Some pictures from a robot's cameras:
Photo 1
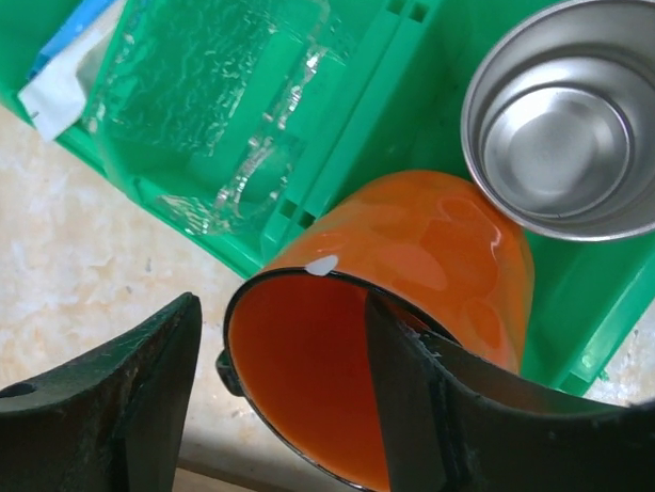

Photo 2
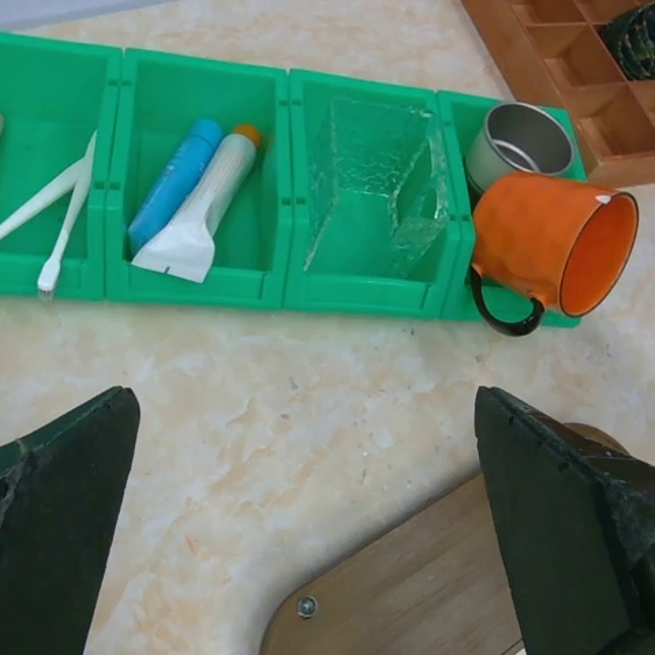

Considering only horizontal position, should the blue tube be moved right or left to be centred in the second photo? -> right
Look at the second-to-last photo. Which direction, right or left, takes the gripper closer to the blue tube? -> left
